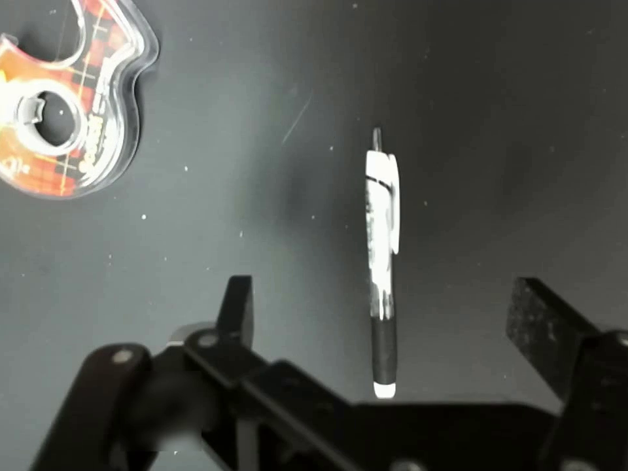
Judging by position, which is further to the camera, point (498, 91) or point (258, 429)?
point (498, 91)

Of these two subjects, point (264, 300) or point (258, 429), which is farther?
point (264, 300)

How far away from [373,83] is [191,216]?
100 millimetres

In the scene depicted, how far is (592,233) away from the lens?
226 mm

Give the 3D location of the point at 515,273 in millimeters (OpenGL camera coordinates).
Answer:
(95, -18, -231)

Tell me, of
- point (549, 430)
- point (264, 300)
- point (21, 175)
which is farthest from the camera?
point (264, 300)

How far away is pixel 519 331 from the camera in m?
0.157

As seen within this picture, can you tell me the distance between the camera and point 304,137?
211 millimetres

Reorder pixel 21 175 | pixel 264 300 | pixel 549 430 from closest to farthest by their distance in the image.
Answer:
pixel 549 430 → pixel 21 175 → pixel 264 300

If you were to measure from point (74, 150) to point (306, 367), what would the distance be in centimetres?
14.9

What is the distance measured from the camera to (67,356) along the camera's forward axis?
0.792ft

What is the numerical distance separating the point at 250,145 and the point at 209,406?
0.127 metres

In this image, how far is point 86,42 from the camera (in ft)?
0.608

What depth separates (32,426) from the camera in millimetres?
254

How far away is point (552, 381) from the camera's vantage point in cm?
13.7

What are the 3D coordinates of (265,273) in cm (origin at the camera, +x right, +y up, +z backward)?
(-2.4, -1.8, -23.0)

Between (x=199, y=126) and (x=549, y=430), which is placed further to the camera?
(x=199, y=126)

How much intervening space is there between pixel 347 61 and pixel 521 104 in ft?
0.251

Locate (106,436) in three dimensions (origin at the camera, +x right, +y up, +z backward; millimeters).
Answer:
(-36, -35, -82)

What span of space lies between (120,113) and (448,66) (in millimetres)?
138

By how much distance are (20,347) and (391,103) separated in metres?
0.218

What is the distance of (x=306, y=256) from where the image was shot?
0.747 ft

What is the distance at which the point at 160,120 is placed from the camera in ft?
0.682
